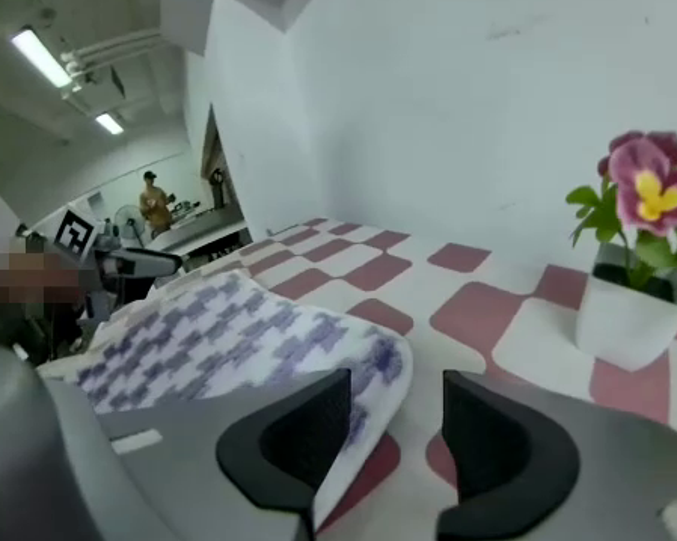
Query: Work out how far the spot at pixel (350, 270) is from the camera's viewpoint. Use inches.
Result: 12.6 in.
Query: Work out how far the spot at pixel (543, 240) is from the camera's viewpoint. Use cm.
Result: 22.6 cm.
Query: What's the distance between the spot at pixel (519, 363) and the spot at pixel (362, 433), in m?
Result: 0.118 m.
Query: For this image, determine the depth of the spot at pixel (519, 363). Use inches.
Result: 4.9 in.
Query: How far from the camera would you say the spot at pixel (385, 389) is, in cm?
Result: 13.5 cm.
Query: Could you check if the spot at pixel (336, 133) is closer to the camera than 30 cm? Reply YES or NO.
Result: NO.
